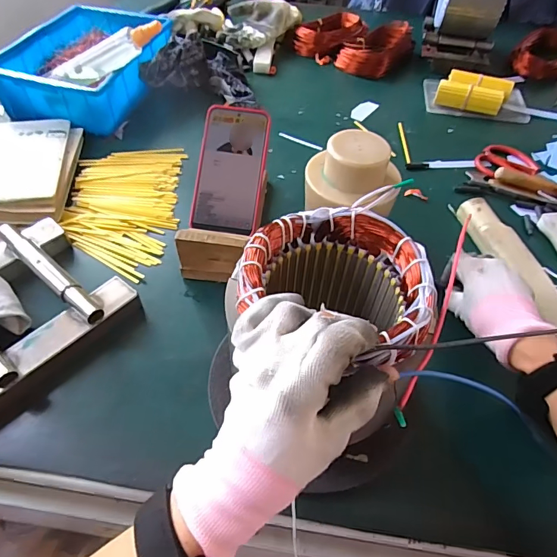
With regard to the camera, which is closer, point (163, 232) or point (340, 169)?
point (340, 169)

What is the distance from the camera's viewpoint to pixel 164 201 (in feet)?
1.914

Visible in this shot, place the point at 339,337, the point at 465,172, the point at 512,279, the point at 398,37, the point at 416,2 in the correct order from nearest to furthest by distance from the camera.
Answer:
1. the point at 339,337
2. the point at 512,279
3. the point at 465,172
4. the point at 398,37
5. the point at 416,2

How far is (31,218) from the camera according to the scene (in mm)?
531

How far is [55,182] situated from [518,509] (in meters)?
0.633

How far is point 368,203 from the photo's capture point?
32.9cm

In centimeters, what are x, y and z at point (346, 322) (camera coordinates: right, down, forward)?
(3.7, 2.4, 23.7)

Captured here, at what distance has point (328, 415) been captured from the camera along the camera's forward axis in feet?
0.805

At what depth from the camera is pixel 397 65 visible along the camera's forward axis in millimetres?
875

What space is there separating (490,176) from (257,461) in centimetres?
59.1

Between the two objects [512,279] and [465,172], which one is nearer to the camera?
[512,279]

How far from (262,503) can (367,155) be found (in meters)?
0.364

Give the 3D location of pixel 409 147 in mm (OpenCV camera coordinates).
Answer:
(212, -213, 694)

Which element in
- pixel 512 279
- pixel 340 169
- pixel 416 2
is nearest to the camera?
pixel 512 279

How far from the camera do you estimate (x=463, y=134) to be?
28.12 inches

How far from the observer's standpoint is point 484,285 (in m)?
0.412

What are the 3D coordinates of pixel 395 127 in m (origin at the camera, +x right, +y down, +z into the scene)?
(0.197, -0.256, 0.723)

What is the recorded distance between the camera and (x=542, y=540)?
0.372 meters

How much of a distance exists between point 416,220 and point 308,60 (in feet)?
1.641

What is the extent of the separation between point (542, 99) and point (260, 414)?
0.938 metres

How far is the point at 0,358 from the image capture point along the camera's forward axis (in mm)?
395

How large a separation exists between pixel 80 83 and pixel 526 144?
710mm

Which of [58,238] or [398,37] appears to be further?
[398,37]
